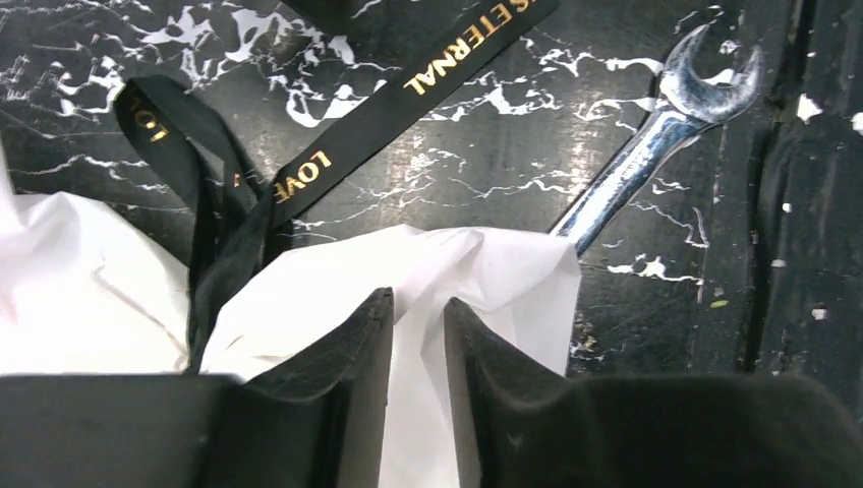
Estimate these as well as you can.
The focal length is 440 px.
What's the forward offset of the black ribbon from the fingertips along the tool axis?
11.5 centimetres
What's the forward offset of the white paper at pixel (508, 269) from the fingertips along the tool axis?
0.7 centimetres
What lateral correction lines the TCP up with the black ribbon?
left 13.0 centimetres
